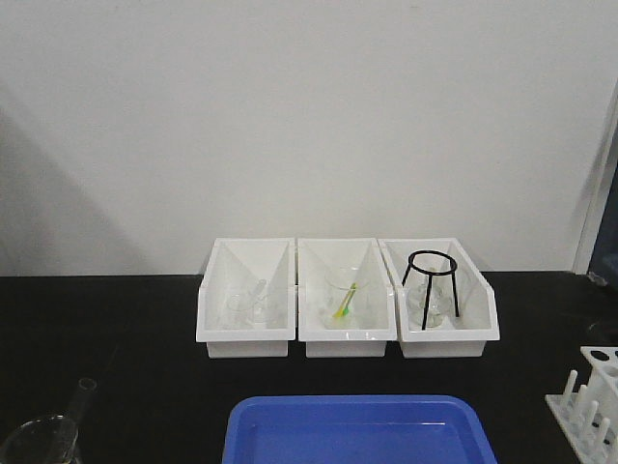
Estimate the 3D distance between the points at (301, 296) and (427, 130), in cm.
40.6
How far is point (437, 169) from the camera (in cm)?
93.4
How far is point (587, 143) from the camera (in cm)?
92.1
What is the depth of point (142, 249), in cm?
99.6
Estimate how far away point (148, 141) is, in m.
0.90
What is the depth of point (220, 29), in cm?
82.8
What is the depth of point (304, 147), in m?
0.92
